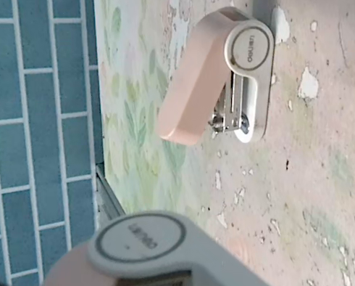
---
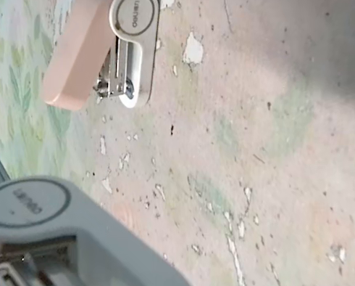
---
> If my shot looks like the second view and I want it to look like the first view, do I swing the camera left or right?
left
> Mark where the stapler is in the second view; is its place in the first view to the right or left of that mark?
right
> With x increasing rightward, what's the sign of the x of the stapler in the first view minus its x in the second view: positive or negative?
positive
